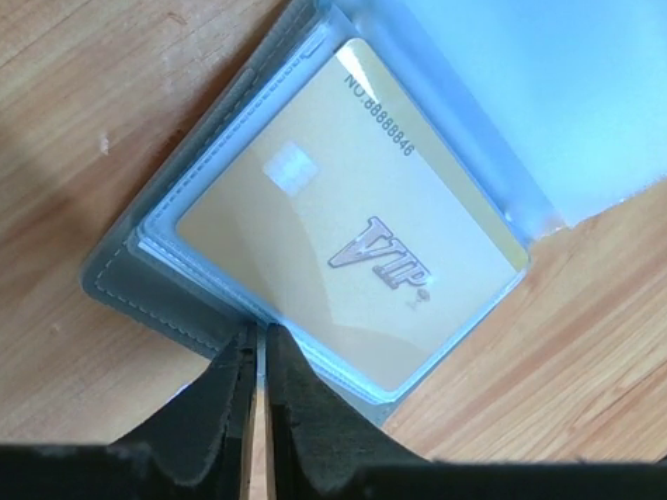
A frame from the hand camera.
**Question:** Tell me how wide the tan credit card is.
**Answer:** 53 mm

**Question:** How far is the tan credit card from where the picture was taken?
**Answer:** 137 mm

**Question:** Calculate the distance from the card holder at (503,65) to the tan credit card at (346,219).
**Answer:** 50 mm

